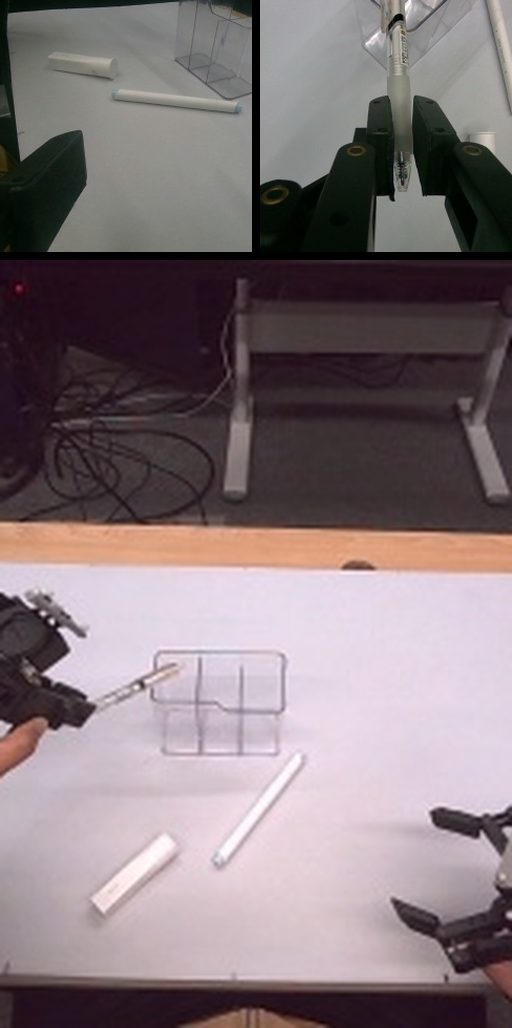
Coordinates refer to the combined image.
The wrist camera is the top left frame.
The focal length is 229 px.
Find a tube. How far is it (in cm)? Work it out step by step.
Location: (83, 64)
Endpoints: (48, 58), (118, 69)
Apparent size = √((118 - 48)² + (69 - 58)²) = 71 px
True size ≈ 9.2 cm
Distance = focal length · true size / apparent size = 229 · 9.2 / 71 = 29.7 cm
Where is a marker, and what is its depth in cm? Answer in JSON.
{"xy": [176, 100], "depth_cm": 25.4}
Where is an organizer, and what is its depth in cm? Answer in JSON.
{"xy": [230, 47], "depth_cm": 24.4}
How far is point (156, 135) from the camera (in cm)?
22.2
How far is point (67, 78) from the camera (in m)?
0.291
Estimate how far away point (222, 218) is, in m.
0.161
